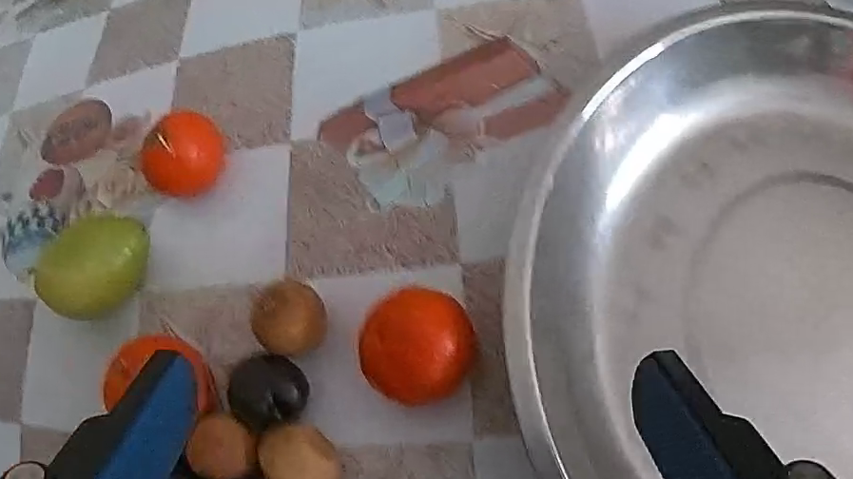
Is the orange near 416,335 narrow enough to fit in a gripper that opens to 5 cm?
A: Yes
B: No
A

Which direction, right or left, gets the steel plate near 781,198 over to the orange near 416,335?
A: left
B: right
A

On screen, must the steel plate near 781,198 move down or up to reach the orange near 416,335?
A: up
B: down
B

